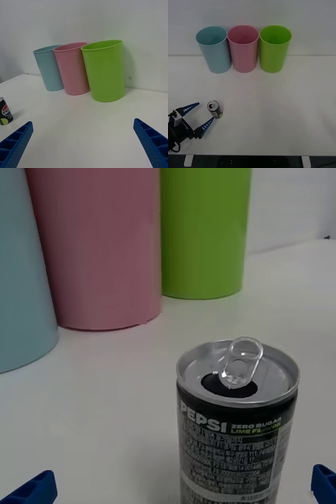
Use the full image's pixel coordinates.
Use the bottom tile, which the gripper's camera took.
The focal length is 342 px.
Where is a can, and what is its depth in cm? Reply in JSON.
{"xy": [235, 450], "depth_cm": 13.8}
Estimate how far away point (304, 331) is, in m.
0.41
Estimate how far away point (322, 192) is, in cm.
80.2
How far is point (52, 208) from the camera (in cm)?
34.8
